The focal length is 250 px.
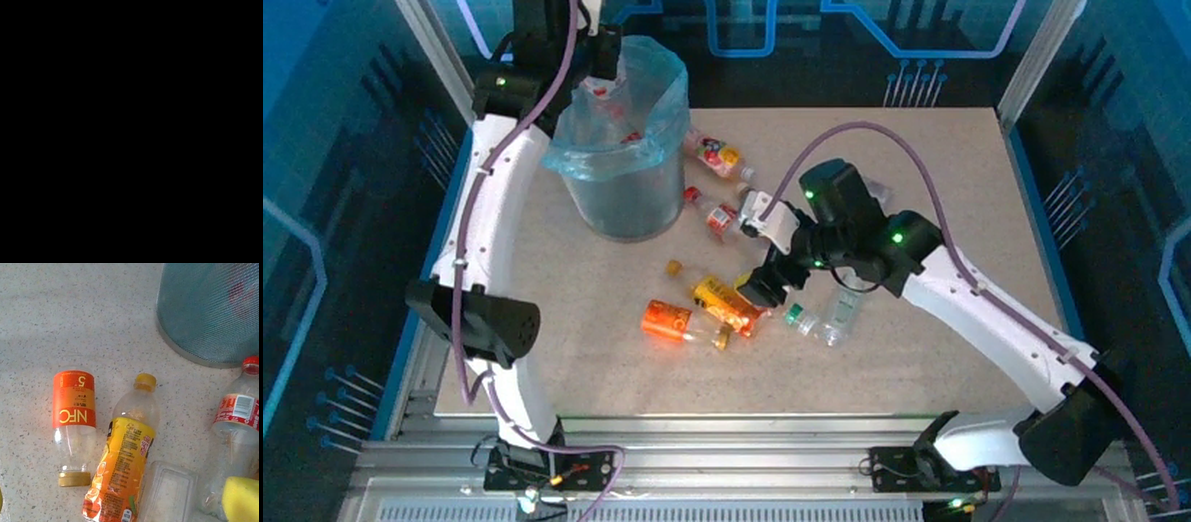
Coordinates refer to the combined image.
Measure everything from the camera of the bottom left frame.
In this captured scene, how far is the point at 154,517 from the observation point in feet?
0.865

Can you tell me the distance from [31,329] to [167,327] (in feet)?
0.774

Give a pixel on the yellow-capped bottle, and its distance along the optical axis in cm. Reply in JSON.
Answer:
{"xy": [125, 462], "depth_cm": 28.2}

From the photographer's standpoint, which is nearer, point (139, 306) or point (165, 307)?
point (165, 307)

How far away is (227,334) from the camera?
33.7cm

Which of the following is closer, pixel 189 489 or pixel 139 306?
pixel 189 489

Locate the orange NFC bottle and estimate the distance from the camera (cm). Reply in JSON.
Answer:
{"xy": [74, 424], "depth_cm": 29.7}

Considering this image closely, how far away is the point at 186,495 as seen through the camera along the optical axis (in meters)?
0.272

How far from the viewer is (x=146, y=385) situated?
347 millimetres

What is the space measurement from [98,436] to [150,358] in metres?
0.161

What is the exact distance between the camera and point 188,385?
40.4 centimetres

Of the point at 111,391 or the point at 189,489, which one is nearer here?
the point at 189,489

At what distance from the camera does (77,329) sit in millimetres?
433

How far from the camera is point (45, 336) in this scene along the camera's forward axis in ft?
1.377

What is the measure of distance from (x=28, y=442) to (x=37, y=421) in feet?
0.107

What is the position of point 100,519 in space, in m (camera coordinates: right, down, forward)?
(-0.030, 0.134, 0.252)

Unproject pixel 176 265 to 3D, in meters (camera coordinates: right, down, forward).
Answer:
(0.059, -0.160, 0.318)

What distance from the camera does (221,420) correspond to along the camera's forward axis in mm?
332

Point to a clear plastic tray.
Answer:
[166, 503]

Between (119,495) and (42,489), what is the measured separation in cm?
11.7

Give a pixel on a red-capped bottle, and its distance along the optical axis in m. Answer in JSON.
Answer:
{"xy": [238, 424], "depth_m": 0.317}
